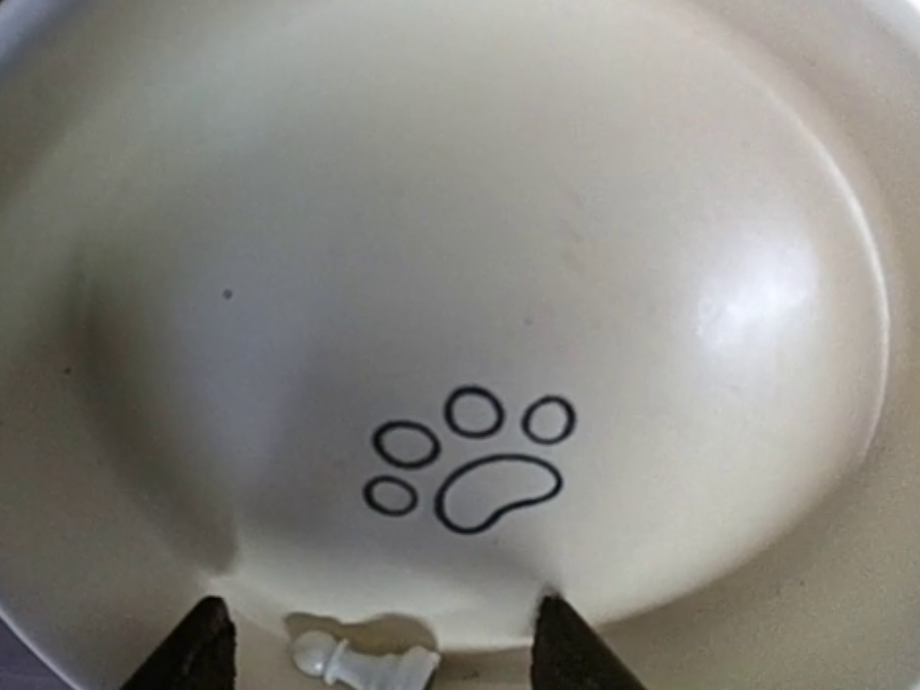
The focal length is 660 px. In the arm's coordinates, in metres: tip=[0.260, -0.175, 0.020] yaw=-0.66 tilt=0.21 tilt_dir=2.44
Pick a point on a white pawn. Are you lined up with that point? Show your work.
White pawn: at (392, 683)
Where the gripper would land: (390, 610)
Offset right in the image ≈ 0.002 m
Offset up in the image ≈ -0.012 m
Image right, in the arm's axes = (cos(yaw), sin(yaw)) = (cos(-0.66), sin(-0.66)) = (0.790, -0.613)
Image up, in the arm's axes = (-sin(yaw), cos(yaw)) = (0.613, 0.790)
Move = offset right · image right + offset up · image up = 0.002 · (0.790, -0.613) + (-0.012) · (0.613, 0.790) = (-0.006, -0.011) m
New position = tip + move = (0.260, -0.175) + (-0.006, -0.011) = (0.254, -0.186) m
Length of the move = √((-0.006)² + (-0.011)²) = 0.013 m
Lined up (within 0.02 m)? 0.013 < 0.02, so yes
